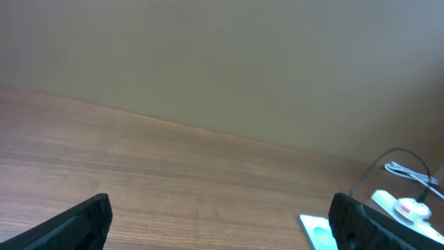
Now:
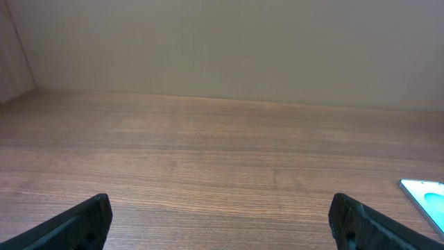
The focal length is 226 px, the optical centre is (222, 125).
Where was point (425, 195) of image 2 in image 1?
[314, 229]
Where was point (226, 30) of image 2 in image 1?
[175, 57]
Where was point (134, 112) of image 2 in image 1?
[60, 120]
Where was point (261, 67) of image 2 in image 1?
[202, 96]
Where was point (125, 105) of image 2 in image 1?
[51, 111]
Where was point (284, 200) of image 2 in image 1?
[201, 229]
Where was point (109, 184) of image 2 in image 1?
[12, 204]
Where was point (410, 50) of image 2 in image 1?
[322, 106]
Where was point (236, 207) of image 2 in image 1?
[155, 235]
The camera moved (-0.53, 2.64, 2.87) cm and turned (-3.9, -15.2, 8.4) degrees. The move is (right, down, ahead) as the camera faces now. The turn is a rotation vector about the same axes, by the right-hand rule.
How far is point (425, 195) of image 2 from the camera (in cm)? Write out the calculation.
Match in image 1: (314, 229)
Lens distortion: small
Corrected for the turn = (314, 229) rotated by (3.9, 15.2, -8.4) degrees = (406, 206)
Disparity in x = 406 - 425 = -19 px
Pixels from centre = 406 - 222 = 184 px
Depth = (focal length * move right - pixels from centre * move ahead) / disparity = (226 * (-0.53) - 184 * 2.87) / (-19) = (-119.78 - 528.08) / (-19) = -647.86 / (-19) = 34.1 cm
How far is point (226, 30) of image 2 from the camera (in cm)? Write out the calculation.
Match in image 1: (175, 57)
Lens distortion: small
Corrected for the turn = (175, 57) rotated by (3.9, 15.2, -8.4) degrees = (225, 45)
Disparity in y = 45 - 30 = 15 px
Pixels from centre = 45 - 125 = -80 px
Depth = (focal length * move down - pixels from centre * move ahead) / disparity = (226 * 2.64 - (-80) * 2.87) / 15 = (596.64 - (-229.6)) / 15 = 826.24 / 15 = 55.1 cm
